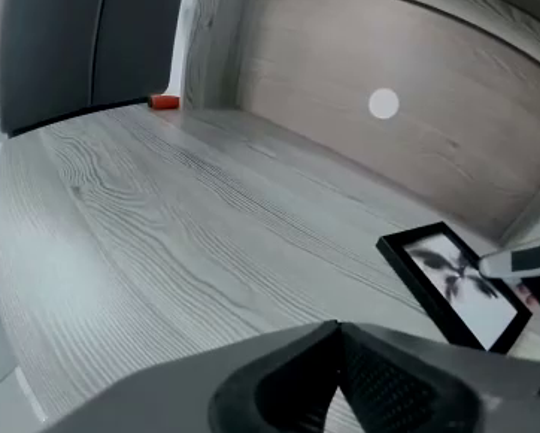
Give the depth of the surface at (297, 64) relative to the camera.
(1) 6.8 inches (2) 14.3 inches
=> 2
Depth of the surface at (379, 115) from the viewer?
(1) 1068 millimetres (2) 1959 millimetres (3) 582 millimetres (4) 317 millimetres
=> 4
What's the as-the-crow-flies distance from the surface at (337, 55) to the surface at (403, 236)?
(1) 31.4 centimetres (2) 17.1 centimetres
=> 1
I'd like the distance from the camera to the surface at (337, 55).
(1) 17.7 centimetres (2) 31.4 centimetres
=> 2
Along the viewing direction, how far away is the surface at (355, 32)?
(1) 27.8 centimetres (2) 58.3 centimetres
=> 1
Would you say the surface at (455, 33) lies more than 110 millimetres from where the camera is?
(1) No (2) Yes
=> 2
